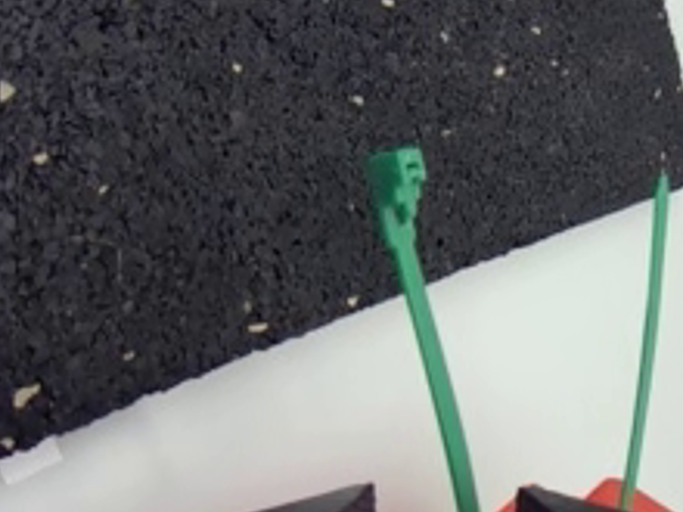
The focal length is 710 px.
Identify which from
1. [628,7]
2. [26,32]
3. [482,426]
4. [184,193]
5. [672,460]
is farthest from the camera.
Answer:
[672,460]

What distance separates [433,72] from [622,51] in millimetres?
118

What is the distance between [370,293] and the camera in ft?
0.608

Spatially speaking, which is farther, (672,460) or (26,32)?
(672,460)

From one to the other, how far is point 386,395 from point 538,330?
0.074m

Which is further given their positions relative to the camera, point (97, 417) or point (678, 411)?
point (678, 411)

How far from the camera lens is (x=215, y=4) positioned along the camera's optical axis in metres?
0.161

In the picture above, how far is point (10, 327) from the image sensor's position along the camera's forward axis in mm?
130

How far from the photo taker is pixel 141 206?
14.9 cm

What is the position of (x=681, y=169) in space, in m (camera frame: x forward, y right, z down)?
(0.297, 0.155, -0.043)

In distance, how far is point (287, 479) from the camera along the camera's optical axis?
0.179m

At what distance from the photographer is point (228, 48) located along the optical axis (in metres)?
0.163

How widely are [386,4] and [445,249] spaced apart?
7.4 centimetres

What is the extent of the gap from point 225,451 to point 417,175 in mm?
96

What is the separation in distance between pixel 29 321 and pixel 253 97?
2.90 inches

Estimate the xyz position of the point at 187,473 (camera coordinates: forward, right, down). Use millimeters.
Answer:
(163, -38, 51)

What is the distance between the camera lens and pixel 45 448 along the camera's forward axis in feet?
0.471

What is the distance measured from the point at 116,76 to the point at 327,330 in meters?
0.088

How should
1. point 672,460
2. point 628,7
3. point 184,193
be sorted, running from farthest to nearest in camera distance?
point 672,460 → point 628,7 → point 184,193

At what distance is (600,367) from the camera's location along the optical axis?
27.1cm

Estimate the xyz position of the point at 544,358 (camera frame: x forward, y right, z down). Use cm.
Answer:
(24.7, 7.3, 3.7)

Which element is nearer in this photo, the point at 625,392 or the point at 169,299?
the point at 169,299

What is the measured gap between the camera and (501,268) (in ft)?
0.766
